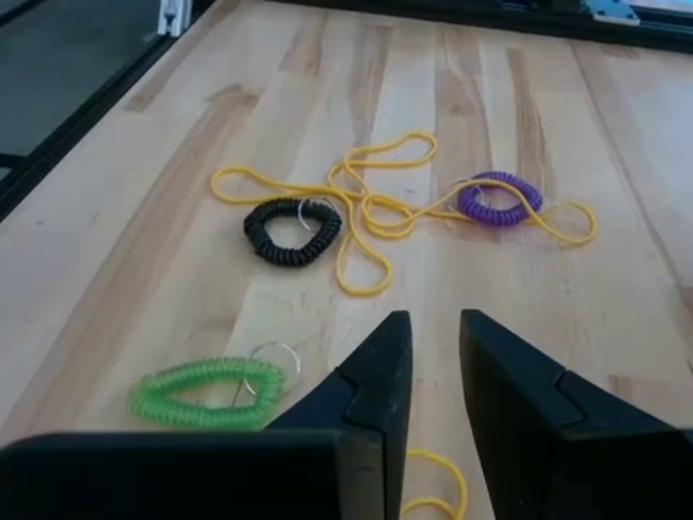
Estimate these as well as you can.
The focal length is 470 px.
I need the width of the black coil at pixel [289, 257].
5.0 centimeters
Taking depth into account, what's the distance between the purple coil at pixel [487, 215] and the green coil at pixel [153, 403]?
19.6 centimeters
